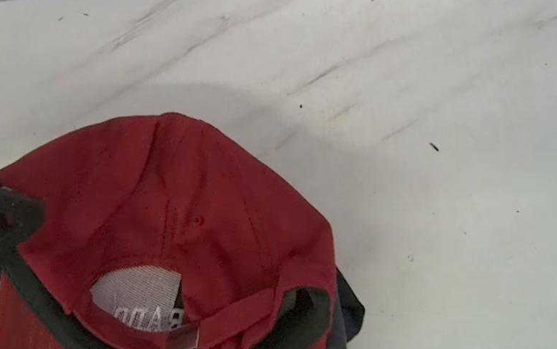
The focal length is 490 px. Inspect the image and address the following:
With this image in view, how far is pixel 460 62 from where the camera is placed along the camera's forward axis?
0.40 m

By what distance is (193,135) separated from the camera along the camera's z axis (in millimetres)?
316

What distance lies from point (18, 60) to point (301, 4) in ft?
0.91

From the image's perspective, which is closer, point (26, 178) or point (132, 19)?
point (26, 178)

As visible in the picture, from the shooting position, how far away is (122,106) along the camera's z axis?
0.41 meters

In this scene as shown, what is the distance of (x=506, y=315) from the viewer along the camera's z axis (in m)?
0.33

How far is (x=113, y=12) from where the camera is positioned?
44.8 cm

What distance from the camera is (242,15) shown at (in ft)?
1.42

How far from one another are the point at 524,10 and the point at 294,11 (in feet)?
0.59

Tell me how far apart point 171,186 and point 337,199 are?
120 mm

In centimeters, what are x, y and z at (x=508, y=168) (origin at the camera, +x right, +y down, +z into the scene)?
(15.3, -0.7, 36.3)

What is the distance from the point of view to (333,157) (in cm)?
37.5

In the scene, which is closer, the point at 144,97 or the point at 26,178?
the point at 26,178

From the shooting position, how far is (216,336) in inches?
10.95

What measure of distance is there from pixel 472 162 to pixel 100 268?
26.1 centimetres

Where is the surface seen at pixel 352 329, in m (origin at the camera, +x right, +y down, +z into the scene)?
(0.037, 0.076, 0.286)

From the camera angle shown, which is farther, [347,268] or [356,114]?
[356,114]

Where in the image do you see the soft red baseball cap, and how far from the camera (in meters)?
(179, 213), 0.325 meters
